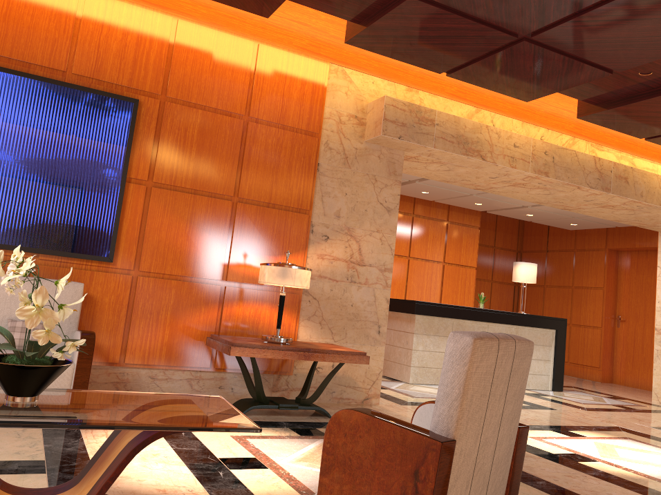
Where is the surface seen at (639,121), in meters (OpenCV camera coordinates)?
(3.32, -1.35, 6.49)

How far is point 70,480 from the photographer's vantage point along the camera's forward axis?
2.71m

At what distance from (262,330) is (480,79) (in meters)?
3.19

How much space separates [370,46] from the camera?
535cm

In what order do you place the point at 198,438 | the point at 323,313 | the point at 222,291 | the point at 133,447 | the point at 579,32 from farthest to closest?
the point at 323,313 → the point at 222,291 → the point at 579,32 → the point at 198,438 → the point at 133,447

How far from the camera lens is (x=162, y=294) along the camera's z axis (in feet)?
18.0

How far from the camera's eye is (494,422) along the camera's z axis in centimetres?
250

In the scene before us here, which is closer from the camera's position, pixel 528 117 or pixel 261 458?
pixel 261 458

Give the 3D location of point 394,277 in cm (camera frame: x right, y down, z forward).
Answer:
(116, 54, 1115)

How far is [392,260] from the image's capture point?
662 centimetres

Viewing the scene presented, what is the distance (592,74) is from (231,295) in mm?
3859

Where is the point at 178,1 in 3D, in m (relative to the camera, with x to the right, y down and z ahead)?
(-1.43, -2.31, 5.63)

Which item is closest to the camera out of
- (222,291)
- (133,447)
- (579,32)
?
(133,447)

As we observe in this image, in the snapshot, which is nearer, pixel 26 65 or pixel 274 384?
pixel 26 65

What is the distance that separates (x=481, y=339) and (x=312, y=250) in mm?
3951

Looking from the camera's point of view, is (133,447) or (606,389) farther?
(606,389)

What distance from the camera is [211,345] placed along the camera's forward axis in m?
5.34

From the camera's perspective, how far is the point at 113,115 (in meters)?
5.28

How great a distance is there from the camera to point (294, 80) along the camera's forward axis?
6.11m

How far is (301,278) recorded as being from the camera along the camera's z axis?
5.23 metres

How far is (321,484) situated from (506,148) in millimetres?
5249

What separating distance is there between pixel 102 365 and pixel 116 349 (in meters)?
0.17

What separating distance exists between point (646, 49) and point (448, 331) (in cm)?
501
